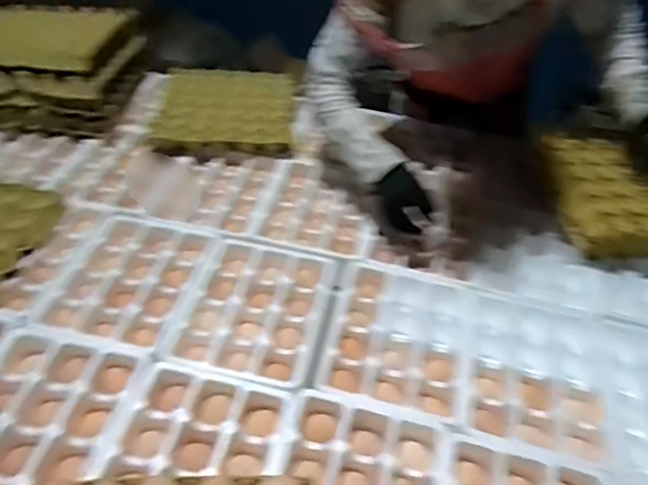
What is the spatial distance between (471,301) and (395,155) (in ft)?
0.86

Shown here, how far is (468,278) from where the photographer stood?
863mm

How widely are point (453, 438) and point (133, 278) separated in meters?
0.51

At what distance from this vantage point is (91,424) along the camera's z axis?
0.64m

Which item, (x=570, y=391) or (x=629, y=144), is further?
(x=629, y=144)

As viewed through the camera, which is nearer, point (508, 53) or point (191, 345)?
point (191, 345)

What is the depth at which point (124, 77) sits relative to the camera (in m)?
1.08

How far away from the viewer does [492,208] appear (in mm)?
1076

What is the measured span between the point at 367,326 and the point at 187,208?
1.320 ft

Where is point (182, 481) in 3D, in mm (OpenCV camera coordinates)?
(-129, 219, 489)

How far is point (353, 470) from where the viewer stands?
2.048 ft

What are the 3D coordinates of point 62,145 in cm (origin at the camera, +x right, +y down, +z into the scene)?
(-49.4, -18.3, 100.7)

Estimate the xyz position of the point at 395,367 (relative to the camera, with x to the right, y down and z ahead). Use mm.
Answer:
(98, 171, 726)

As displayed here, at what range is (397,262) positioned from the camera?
866mm

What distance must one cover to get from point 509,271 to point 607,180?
0.26 m

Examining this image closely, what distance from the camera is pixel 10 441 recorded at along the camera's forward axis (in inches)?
23.32

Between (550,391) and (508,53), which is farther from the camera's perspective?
(508,53)

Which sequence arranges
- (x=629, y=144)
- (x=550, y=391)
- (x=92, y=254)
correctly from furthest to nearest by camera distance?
(x=629, y=144) > (x=92, y=254) > (x=550, y=391)

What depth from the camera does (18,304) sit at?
2.372 feet

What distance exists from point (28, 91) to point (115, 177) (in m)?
0.21

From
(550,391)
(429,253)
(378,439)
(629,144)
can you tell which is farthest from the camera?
(629,144)

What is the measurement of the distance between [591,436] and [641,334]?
9.00 inches

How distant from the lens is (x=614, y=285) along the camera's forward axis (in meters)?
0.88
